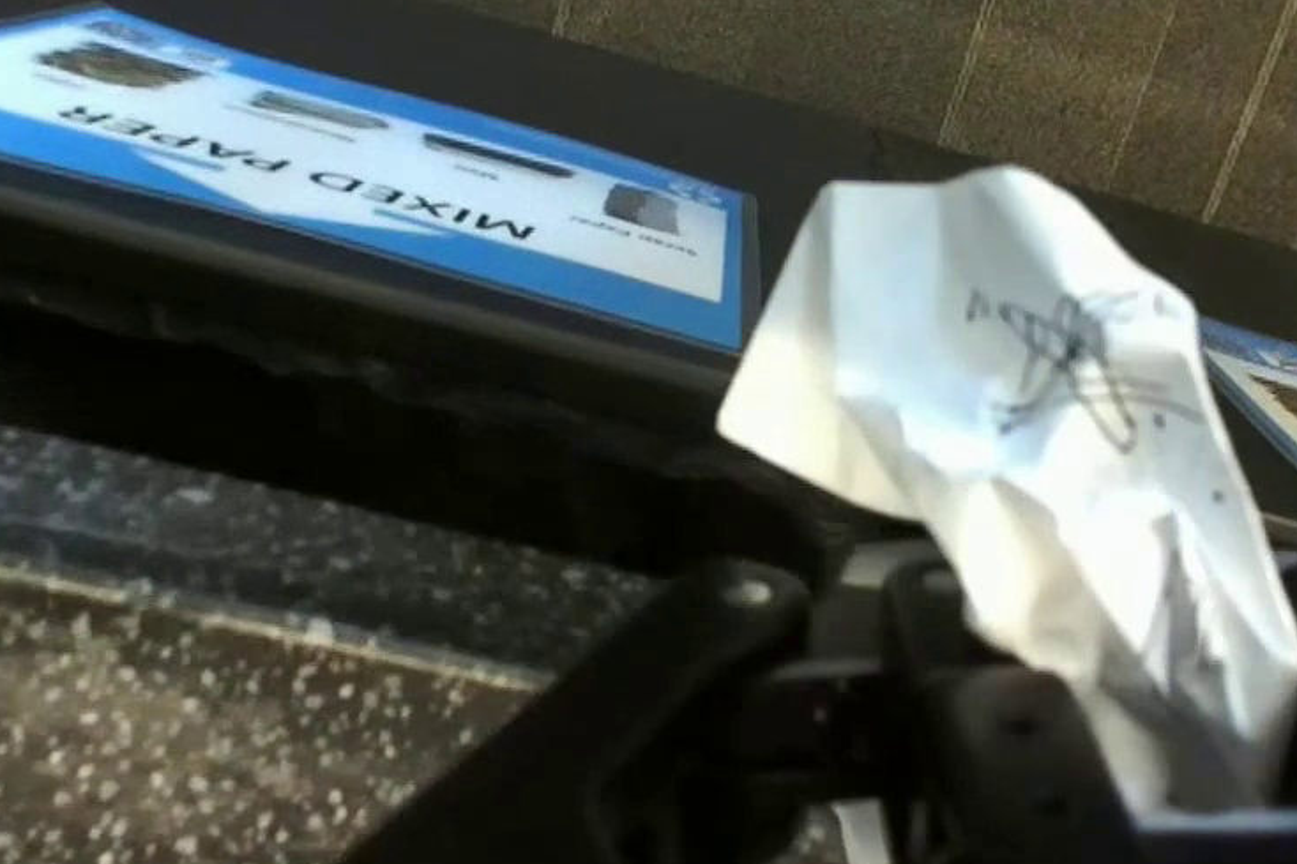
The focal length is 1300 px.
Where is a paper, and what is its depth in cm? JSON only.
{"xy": [967, 386], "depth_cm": 14.1}
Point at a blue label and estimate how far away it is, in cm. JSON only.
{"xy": [87, 94], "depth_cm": 42.5}
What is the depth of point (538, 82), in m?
0.700
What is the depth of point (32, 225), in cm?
33.4
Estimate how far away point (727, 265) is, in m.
0.459
